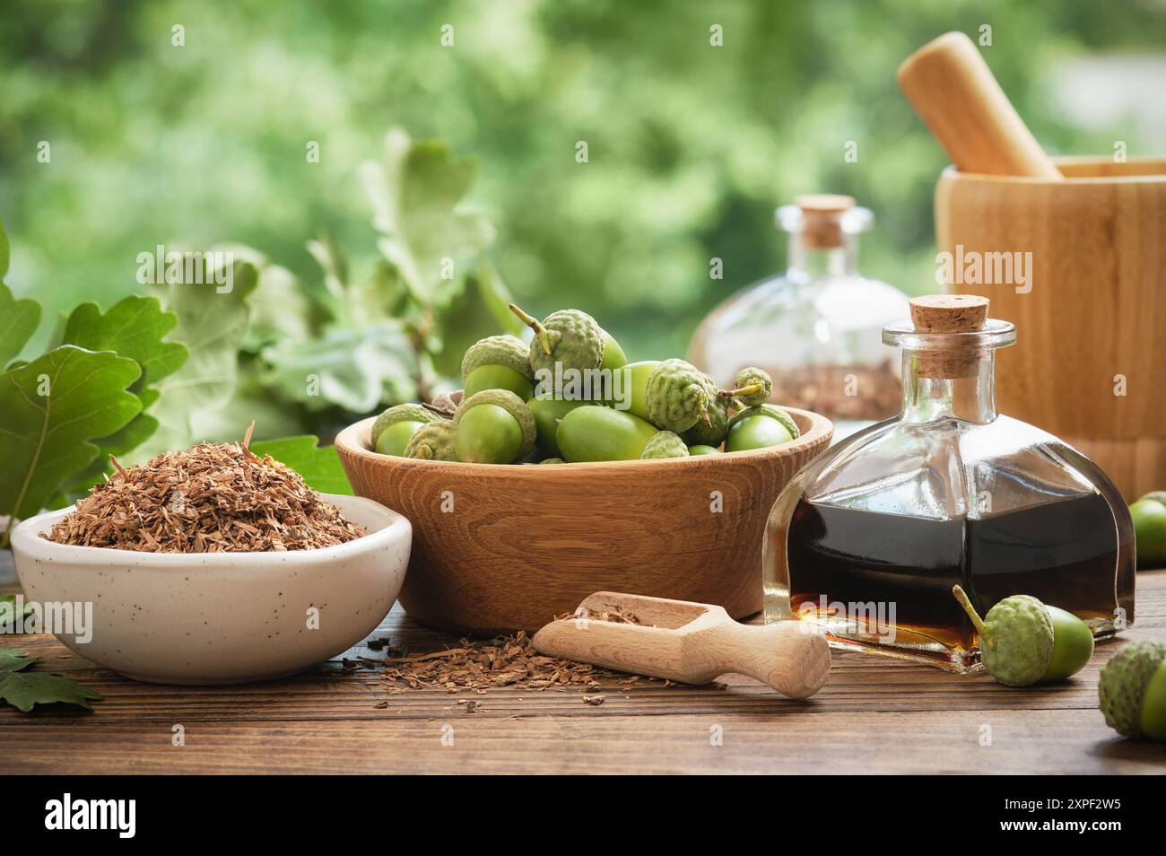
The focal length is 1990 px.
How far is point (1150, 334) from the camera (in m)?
0.728
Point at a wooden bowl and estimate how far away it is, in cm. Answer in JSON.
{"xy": [578, 528], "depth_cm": 60.6}
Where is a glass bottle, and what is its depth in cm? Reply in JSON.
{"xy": [947, 509], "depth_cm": 58.0}
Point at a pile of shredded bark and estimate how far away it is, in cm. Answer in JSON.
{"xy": [204, 508], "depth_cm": 58.2}
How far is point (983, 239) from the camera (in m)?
0.735
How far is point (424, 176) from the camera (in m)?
0.899
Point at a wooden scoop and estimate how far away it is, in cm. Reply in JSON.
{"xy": [689, 642], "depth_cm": 57.7}
